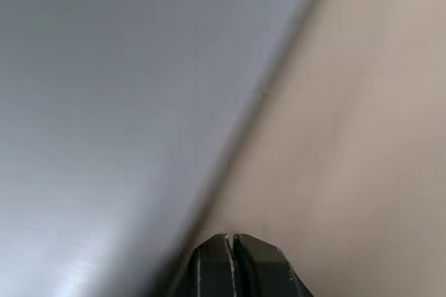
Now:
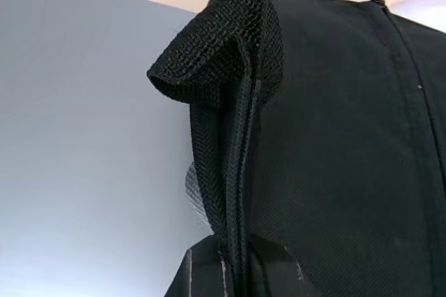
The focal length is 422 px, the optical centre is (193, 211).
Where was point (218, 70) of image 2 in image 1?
moved
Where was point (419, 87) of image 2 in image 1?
out of view
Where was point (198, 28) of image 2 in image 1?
moved
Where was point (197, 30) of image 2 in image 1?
moved
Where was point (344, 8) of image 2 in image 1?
out of view
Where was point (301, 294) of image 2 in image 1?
on the gripper
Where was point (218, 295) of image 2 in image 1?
on the gripper
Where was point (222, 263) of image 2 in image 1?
on the gripper
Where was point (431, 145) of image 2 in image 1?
out of view
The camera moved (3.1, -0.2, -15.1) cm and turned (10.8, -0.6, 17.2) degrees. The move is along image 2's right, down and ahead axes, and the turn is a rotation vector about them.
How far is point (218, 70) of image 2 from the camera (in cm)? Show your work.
Same point in image 1: it moved, so can't triangulate
Estimated depth ≈ 9.1 cm
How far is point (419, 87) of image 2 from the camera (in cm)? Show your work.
Same point in image 1: out of view, so can't triangulate
Estimated depth ≈ 19.1 cm
